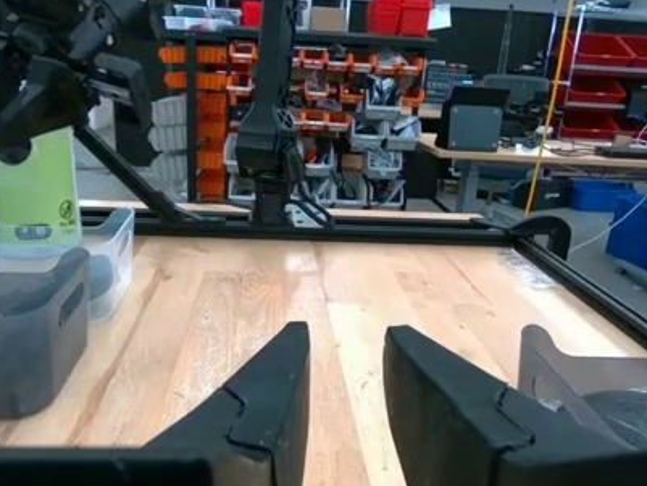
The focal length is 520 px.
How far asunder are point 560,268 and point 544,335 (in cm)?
35.0

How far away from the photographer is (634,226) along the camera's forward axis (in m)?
3.110

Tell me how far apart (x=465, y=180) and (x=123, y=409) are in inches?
97.50

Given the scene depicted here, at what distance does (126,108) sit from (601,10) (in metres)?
4.819

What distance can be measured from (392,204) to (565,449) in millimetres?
2364

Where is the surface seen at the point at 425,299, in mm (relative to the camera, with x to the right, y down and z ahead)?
(111, 62, 584)

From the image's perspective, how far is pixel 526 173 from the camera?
11.468ft

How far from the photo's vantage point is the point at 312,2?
87.00 inches

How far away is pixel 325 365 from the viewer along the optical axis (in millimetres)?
437

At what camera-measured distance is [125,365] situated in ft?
1.349

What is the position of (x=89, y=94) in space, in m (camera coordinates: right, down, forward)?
(-0.180, -0.114, 0.394)

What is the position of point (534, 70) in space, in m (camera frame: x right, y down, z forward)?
(1.493, -1.224, 3.819)

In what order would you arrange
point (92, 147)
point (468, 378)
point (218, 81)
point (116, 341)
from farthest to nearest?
point (218, 81) → point (92, 147) → point (116, 341) → point (468, 378)

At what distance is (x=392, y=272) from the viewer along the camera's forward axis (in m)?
0.658

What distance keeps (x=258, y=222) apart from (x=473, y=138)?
1698mm

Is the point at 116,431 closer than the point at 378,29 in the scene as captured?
Yes

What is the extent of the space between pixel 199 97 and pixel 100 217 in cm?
187.5

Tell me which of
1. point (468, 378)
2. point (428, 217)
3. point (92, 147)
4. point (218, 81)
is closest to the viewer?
point (468, 378)

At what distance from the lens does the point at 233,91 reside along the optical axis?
238.3 cm

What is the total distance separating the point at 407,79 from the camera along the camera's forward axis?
2212 mm

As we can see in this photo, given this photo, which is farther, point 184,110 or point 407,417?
point 184,110

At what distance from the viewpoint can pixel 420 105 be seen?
231.5cm

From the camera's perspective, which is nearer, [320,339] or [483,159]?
[320,339]
